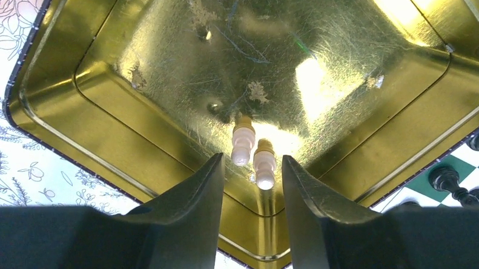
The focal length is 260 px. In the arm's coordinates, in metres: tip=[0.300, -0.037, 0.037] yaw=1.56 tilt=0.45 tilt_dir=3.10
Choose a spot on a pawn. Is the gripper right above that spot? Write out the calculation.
Pawn: at (444, 176)
Going straight down, the gripper lands at: (254, 148)
Gap right in the image: about 0.135 m
Gap up in the image: about -0.029 m
Image right, in the arm's axes = (cos(yaw), sin(yaw)) = (cos(1.56), sin(1.56)) = (0.011, 1.000)
Image up, in the arm's axes = (-sin(yaw), cos(yaw)) = (-1.000, 0.011)
Move = gap right * image right + gap up * image up = 0.135 * (0.011, 1.000) + (-0.029) * (-1.000, 0.011) = (0.030, 0.135) m
Goal = tip + move = (0.300, -0.037) + (0.030, 0.135) = (0.330, 0.098) m
Length of the move = sqrt(0.030^2 + 0.135^2) = 0.138 m
Lined up (within 0.02 m)? 0.138 >= 0.02, so no
